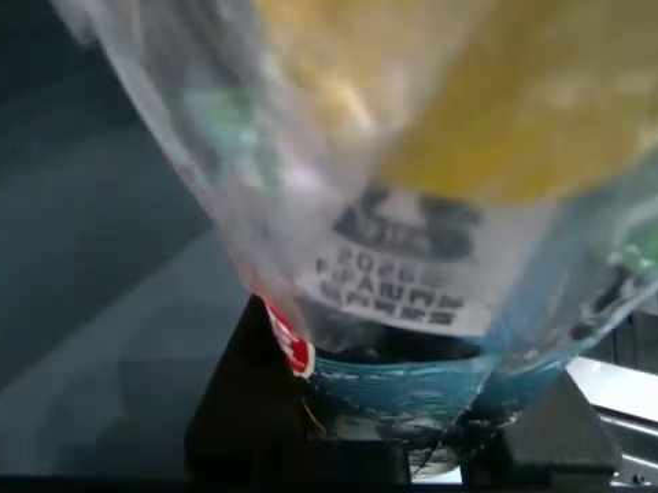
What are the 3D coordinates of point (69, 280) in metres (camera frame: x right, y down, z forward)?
(-0.162, 0.021, 0.283)

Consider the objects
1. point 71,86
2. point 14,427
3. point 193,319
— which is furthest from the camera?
point 71,86

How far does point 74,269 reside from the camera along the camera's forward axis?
28.9 centimetres

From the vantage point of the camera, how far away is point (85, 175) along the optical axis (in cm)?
34.9

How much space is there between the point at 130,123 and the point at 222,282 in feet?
0.625

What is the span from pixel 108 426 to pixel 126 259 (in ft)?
0.365

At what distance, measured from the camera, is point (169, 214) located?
336mm

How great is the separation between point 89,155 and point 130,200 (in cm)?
6.5

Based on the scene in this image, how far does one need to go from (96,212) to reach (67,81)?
0.120 metres

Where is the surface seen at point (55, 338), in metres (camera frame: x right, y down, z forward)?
(-0.155, 0.053, 0.257)

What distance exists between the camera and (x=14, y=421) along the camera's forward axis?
0.739 ft

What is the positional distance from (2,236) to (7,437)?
0.136m

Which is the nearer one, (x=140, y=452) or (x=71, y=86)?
(x=140, y=452)

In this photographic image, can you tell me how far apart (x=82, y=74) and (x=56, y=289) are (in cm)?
19.2

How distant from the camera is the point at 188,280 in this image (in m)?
0.298

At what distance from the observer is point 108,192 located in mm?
341

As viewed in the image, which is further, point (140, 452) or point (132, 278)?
point (132, 278)

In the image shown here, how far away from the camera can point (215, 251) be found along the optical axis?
12.56 inches

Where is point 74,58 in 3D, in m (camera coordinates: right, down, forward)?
(-0.200, -0.149, 0.358)

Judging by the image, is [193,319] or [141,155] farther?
[141,155]

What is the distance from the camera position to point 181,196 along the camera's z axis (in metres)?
0.350

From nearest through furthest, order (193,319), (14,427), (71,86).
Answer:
(14,427) → (193,319) → (71,86)

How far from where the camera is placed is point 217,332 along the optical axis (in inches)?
10.88
